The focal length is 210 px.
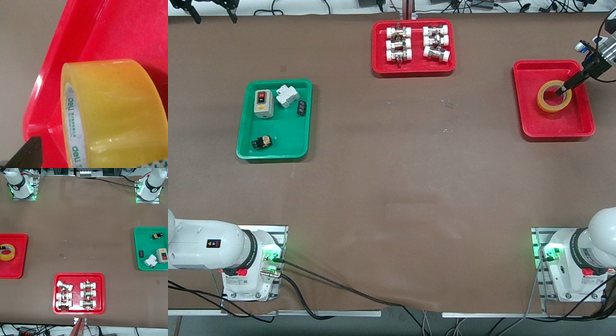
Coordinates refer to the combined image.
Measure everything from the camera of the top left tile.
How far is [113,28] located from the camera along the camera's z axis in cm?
20.9

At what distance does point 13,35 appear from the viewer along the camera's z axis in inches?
15.13

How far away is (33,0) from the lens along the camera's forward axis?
32.6 cm

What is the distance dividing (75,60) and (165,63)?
0.117 m

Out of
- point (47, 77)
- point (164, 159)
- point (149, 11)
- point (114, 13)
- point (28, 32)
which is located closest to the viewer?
point (164, 159)

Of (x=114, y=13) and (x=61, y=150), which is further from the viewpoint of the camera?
(x=61, y=150)

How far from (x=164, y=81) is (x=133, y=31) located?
0.057m

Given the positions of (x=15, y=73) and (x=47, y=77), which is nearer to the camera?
(x=47, y=77)

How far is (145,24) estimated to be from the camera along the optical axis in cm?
18.0

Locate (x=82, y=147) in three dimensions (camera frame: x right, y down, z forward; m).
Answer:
(-0.001, 0.055, 0.189)

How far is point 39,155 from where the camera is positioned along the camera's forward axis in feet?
0.516

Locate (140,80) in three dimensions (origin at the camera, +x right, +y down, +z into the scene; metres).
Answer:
(0.037, -0.002, 0.134)

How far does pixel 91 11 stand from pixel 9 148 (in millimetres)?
330

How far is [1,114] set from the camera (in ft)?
1.491

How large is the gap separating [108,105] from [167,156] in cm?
4.7

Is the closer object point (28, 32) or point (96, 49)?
point (96, 49)

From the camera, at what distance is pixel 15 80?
39.5 cm

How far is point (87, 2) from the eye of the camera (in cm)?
20.9

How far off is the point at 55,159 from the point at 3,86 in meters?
0.209

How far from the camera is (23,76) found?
1.211 feet

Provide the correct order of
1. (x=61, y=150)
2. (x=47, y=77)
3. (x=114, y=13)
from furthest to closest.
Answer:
(x=61, y=150) → (x=47, y=77) → (x=114, y=13)

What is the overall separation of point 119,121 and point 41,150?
0.234 ft

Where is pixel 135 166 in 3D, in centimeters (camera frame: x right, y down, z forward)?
(2.9, 4.7, 11.8)
